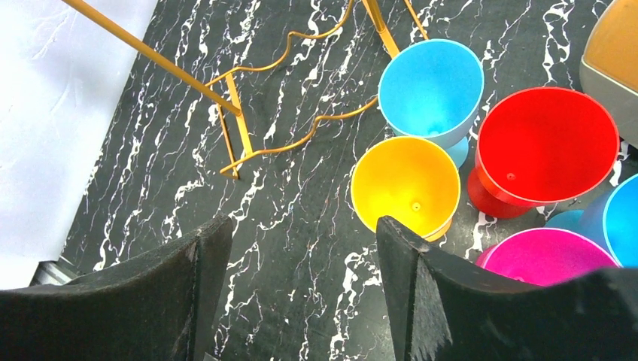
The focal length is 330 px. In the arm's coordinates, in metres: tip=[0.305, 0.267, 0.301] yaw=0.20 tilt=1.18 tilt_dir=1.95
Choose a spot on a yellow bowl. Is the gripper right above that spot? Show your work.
Yellow bowl: pixel (406, 180)
Going straight down, the gripper lands at: (403, 252)
Error right in the image ≈ 0.025 m
Error up in the image ≈ 0.062 m
Image right, in the arm's axes = (cos(yaw), sin(yaw)) = (cos(0.20), sin(0.20)) = (0.980, 0.199)
Image up, in the arm's axes = (-sin(yaw), cos(yaw)) = (-0.199, 0.980)
Move = error right × image right + error up × image up = 0.025 × (0.980, 0.199) + 0.062 × (-0.199, 0.980) = (0.012, 0.066) m
Target = tip + move = (0.305, 0.267) + (0.012, 0.066) = (0.317, 0.333) m
Distance to move = √(0.012² + 0.066²) = 0.067 m
Lined up (within 0.02 m)? 0.067 ≥ 0.02, so no
